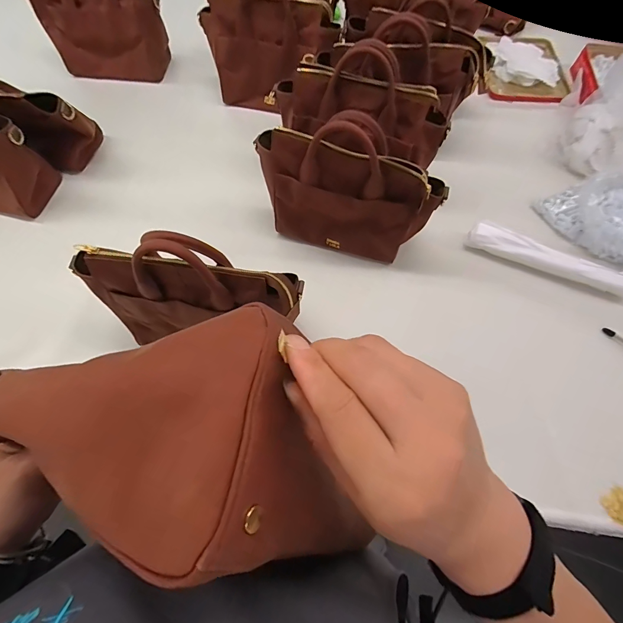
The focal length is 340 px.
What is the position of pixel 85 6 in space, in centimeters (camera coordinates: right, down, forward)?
(-53.8, -72.5, 81.3)

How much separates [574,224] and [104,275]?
2.668ft

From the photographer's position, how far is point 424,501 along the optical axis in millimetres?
125

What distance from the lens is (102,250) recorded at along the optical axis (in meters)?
0.440

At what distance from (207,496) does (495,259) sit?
684 mm

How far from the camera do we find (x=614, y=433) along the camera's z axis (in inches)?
20.67

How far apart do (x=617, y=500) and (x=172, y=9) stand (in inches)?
65.55

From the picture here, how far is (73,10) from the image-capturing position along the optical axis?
2.661 ft

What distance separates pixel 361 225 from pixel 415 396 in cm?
50.0

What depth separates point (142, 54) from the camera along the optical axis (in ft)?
2.748

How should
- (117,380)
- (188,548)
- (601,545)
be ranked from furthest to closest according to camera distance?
(601,545), (117,380), (188,548)

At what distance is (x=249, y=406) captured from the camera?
0.466 ft

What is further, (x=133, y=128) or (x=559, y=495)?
(x=133, y=128)

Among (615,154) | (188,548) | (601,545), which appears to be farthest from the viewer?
(615,154)

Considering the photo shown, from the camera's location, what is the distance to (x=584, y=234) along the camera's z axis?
0.648 meters

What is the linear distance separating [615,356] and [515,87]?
725 mm

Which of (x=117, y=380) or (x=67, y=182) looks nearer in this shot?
(x=117, y=380)

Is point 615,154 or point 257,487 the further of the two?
point 615,154

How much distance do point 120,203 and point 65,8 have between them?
479mm

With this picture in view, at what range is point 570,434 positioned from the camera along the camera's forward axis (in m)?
0.542

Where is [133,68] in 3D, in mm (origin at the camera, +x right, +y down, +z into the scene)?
(-454, -618, 870)

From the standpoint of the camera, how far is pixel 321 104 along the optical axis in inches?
23.74

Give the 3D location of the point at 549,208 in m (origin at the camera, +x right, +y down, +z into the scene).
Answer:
(0.476, -0.205, 0.684)
